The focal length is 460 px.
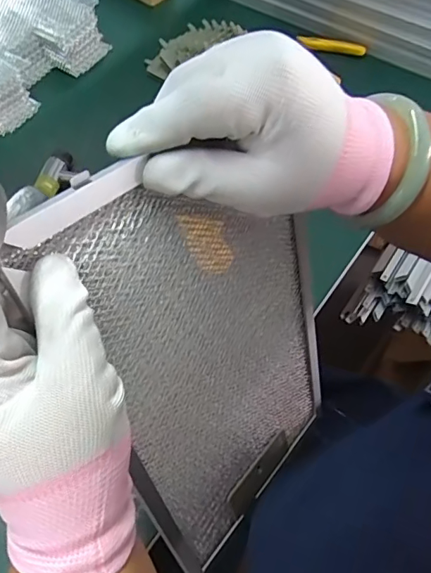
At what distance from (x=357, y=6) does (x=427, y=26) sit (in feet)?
0.284

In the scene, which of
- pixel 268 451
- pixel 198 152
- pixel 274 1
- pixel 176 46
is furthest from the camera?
pixel 274 1

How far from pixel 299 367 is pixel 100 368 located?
271 millimetres

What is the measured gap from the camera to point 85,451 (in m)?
0.169

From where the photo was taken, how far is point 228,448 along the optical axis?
37.1cm

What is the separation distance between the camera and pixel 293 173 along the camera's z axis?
0.215 meters

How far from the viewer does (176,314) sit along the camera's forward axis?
0.272 metres

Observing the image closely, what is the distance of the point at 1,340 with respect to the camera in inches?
6.37

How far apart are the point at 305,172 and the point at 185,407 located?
17.1 centimetres

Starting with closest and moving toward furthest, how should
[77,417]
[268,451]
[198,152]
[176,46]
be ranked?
1. [77,417]
2. [198,152]
3. [268,451]
4. [176,46]

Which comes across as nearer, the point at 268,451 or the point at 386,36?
the point at 268,451

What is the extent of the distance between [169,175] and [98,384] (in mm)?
102

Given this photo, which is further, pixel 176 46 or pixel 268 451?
pixel 176 46

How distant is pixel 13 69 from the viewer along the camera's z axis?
54.5 cm

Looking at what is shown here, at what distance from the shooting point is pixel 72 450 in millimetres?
167

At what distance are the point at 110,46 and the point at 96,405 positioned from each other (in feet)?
1.966

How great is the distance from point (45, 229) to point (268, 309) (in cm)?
20.8

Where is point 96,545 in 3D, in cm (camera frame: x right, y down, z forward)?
(-4.8, 10.5, 17.7)

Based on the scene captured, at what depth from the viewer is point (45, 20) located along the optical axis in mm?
589

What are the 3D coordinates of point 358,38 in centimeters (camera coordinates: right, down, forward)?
(17.7, -31.2, 61.9)

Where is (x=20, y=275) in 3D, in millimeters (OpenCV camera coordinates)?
(-80, -4, 183)

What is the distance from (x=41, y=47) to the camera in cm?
59.2
